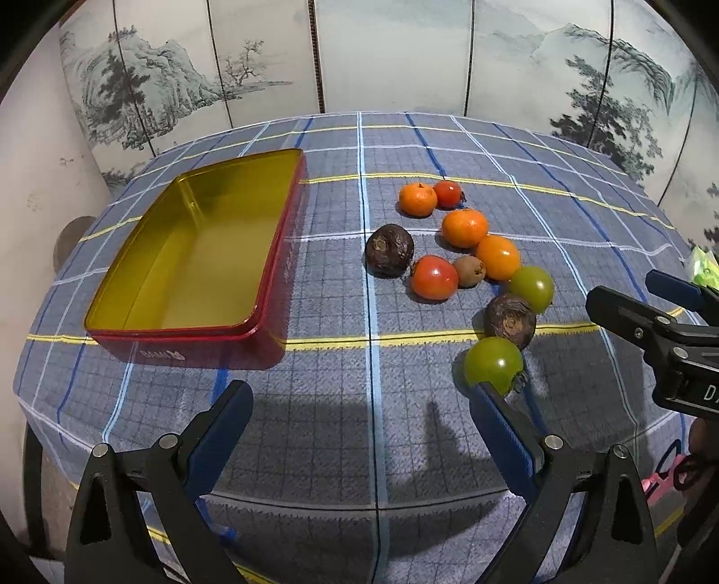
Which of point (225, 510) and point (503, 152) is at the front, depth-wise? Point (225, 510)
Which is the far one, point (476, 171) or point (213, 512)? Point (476, 171)
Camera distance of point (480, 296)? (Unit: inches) 7.9 in
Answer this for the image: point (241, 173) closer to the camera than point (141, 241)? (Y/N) N
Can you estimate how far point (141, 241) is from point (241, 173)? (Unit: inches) 5.5 in
